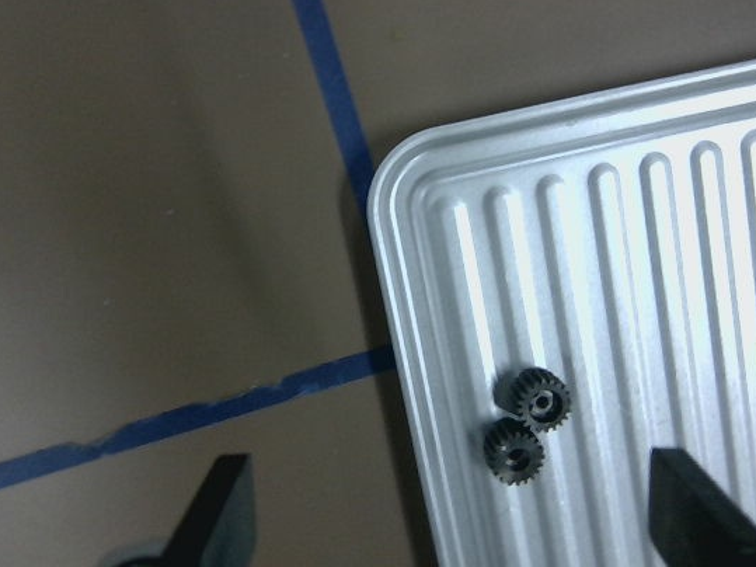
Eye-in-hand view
For the tool tip to get to the tray located at (676, 260), move it 9.4 cm right, 3.6 cm up and 9.4 cm forward.
